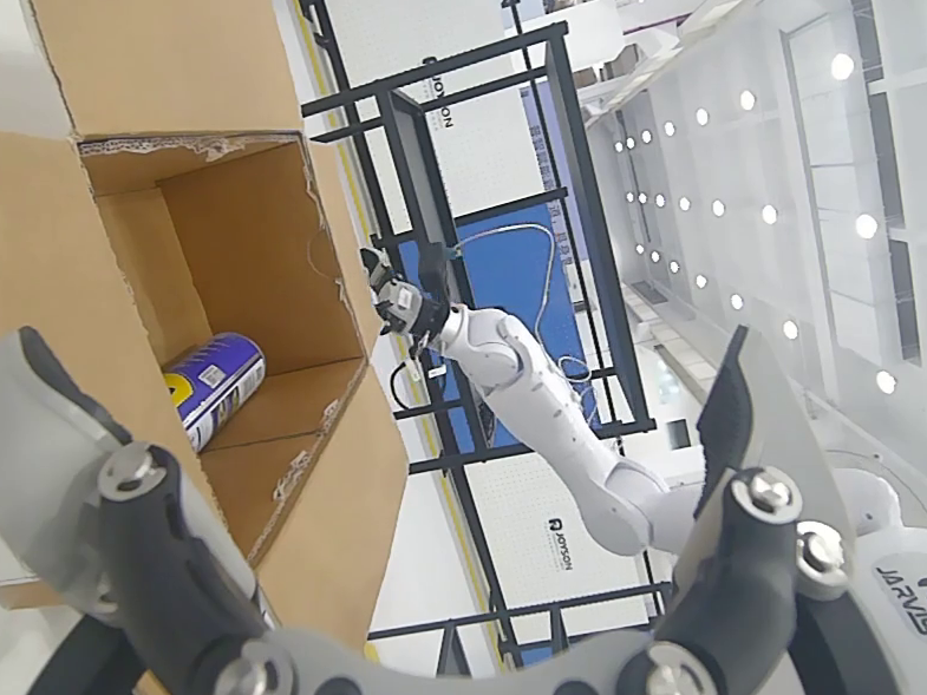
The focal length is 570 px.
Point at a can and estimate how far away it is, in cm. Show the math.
Location: (217, 378)
Endpoints: (183, 358), (237, 408)
Size in the image = √((237 − 183)² + (408 − 358)²) = 74 px
True size ≈ 6.0 cm
Depth = focal length × true size ÷ size in the image = 570 × 6.0 ÷ 74 = 46.2 cm
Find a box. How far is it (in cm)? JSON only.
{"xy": [187, 214], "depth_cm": 54.7}
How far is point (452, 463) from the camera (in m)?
1.21
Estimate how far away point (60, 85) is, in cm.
23.2
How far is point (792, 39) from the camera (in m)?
4.75
